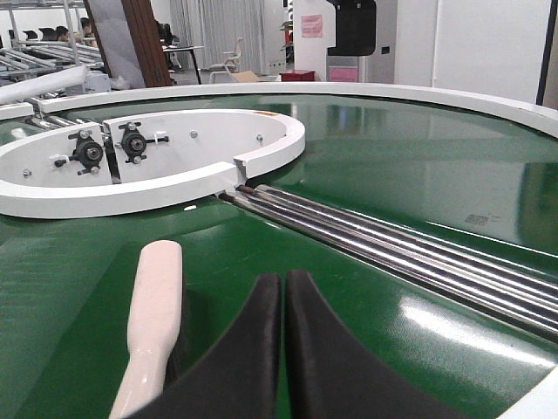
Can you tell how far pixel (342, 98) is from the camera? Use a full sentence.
The picture puts pixel (342, 98) at a depth of 145 cm.

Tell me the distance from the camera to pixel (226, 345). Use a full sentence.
The scene depth at pixel (226, 345) is 9 cm.

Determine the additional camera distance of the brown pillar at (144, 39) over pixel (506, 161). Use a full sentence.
From the camera, the brown pillar at (144, 39) is more distant than pixel (506, 161) by 120 cm.

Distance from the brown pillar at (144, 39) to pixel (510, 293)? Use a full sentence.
The real-world distance between pixel (510, 293) and the brown pillar at (144, 39) is approximately 193 cm.

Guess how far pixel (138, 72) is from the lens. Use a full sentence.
Pixel (138, 72) appears at a camera distance of 204 cm.

